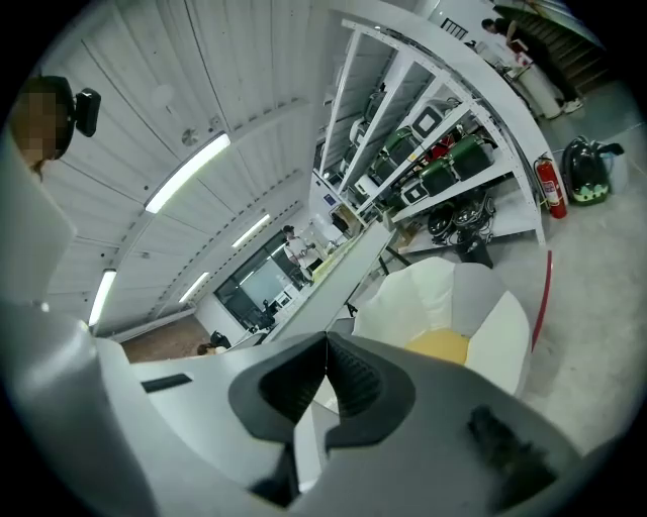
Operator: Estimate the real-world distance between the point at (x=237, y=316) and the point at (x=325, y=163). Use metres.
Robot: 5.160 metres
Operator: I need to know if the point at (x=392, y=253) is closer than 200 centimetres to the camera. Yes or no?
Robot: yes
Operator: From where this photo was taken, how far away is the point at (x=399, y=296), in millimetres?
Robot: 806 millimetres
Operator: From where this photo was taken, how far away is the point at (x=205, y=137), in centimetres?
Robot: 112.8 centimetres
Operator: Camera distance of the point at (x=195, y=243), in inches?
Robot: 108.6 inches
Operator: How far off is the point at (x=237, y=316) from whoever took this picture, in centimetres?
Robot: 452.2 centimetres
